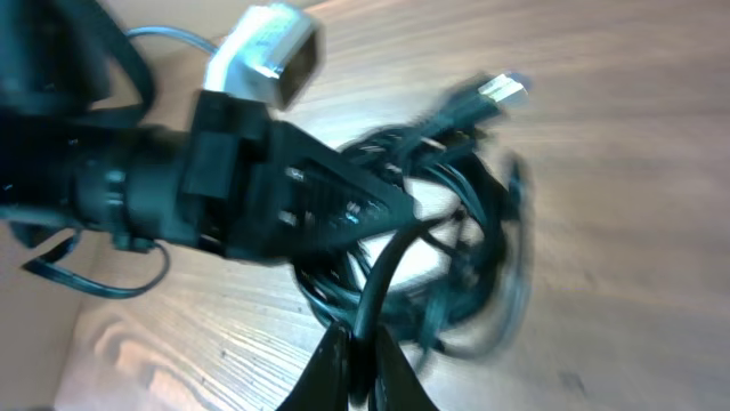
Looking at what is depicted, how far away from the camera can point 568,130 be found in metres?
0.339

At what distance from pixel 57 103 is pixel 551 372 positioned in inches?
14.50

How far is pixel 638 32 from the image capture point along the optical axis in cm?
32.6

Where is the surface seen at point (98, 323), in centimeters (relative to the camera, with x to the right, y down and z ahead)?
(-52.4, 23.8, 73.1)

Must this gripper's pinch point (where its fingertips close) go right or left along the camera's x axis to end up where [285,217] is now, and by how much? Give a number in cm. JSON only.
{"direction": "left", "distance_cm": 3.4}

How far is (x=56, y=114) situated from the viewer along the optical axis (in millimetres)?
162

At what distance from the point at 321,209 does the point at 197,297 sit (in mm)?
487

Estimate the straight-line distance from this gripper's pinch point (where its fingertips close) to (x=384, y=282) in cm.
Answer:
1.6

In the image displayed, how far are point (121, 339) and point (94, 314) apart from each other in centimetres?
13.6

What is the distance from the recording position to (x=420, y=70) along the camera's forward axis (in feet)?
1.467

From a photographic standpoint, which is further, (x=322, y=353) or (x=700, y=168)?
(x=700, y=168)

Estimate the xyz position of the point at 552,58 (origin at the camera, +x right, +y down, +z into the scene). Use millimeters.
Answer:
(189, -144, 362)

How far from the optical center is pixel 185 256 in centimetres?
62.1

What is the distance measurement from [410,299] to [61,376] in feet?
3.046

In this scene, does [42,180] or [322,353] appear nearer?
[322,353]

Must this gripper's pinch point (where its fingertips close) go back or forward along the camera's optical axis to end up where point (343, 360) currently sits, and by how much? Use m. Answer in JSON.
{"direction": "back", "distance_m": 0.023}

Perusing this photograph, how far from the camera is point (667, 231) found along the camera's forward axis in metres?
0.282

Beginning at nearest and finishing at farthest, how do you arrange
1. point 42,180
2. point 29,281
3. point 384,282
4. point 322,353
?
point 322,353 < point 384,282 < point 42,180 < point 29,281

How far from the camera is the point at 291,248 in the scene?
0.163 metres

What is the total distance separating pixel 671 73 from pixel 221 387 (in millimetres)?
608

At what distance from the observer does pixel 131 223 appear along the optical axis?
0.164 m

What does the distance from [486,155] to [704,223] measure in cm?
17.6

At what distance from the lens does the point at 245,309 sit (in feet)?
1.681

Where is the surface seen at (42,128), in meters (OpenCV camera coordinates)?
(-0.139, -0.033, 0.160)

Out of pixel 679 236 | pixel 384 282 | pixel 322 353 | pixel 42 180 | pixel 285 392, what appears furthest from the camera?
pixel 285 392

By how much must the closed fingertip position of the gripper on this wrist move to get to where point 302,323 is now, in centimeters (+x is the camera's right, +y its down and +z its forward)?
(-7.1, 11.1, 35.8)

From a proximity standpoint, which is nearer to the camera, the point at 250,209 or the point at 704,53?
the point at 250,209
